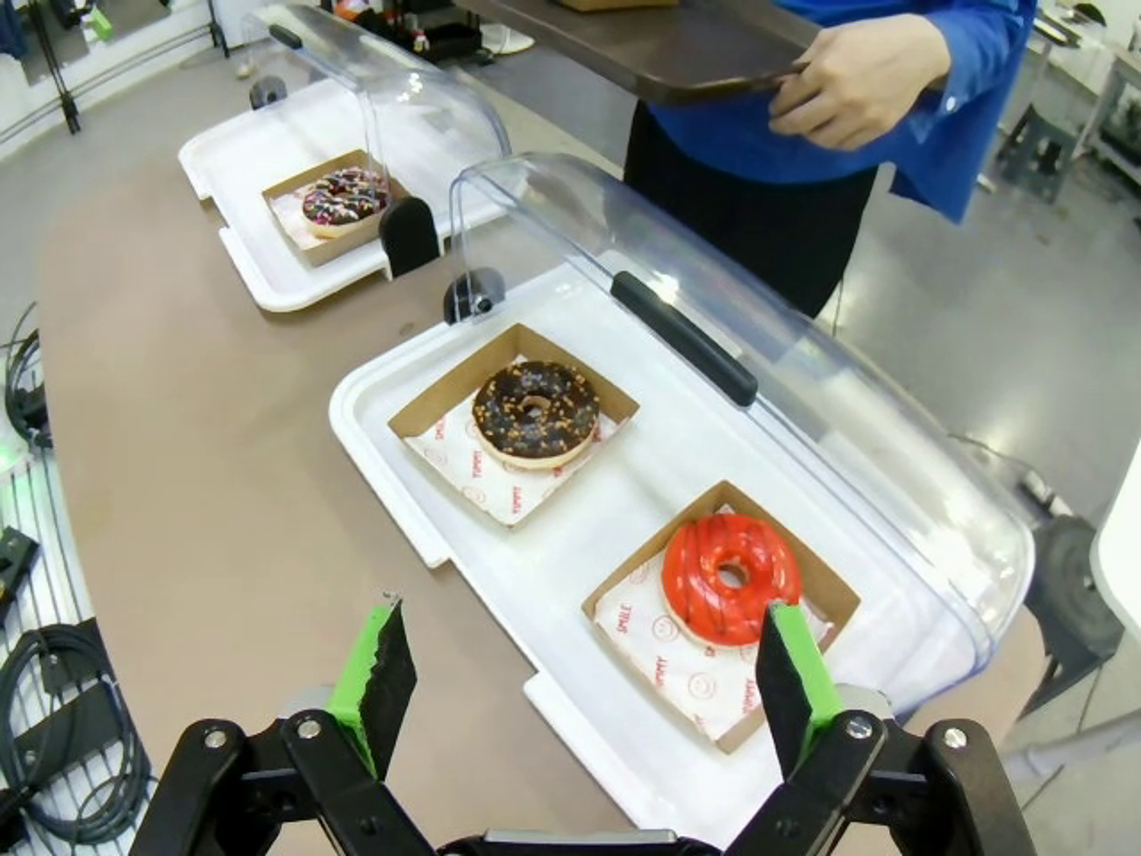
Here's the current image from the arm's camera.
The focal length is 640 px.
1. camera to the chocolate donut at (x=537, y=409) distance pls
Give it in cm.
Its depth is about 47.9 cm.
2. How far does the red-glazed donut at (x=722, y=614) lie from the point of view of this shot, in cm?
Estimated at 38.6 cm.
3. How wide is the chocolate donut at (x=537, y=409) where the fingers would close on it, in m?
About 0.093 m.
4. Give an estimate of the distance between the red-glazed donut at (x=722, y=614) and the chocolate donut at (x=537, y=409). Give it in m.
I'd say 0.202 m.
